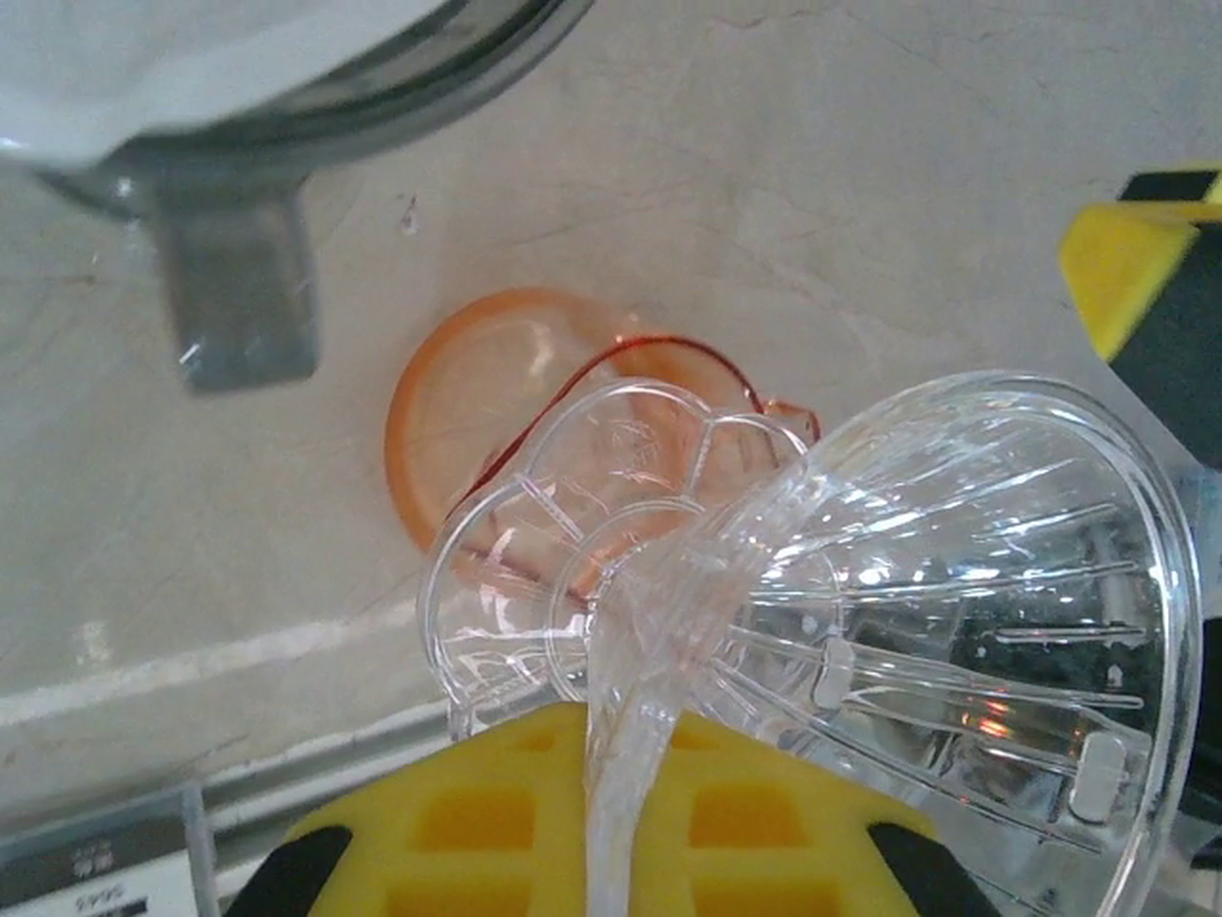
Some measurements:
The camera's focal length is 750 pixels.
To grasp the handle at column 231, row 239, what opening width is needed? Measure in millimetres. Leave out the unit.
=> 39
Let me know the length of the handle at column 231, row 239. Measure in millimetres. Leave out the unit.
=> 58
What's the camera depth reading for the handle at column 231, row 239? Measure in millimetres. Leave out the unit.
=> 212
